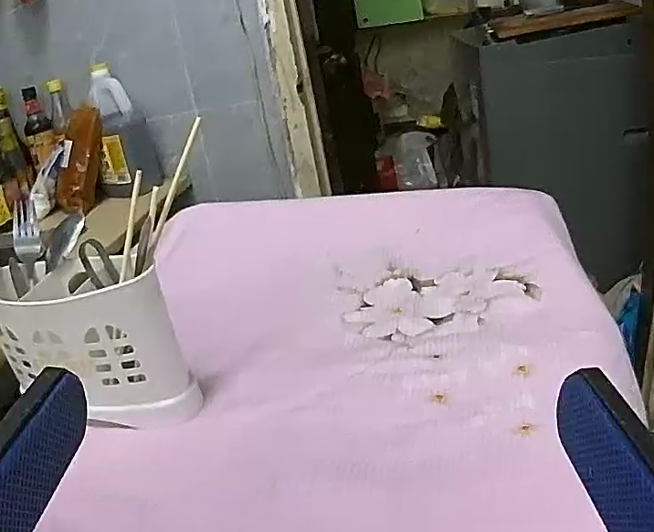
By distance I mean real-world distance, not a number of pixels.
Query: How far off is the spot at 212,118 from the spot at 300,445?
Result: about 30.0 in
Query: What is the distance between the camera and the spot at 300,445?
Result: about 15.1 in
Query: farther from camera: the spot at 455,525 than the spot at 277,456?
Result: no
Query: What is the distance between the camera and the spot at 447,49?
Result: about 82.0 in
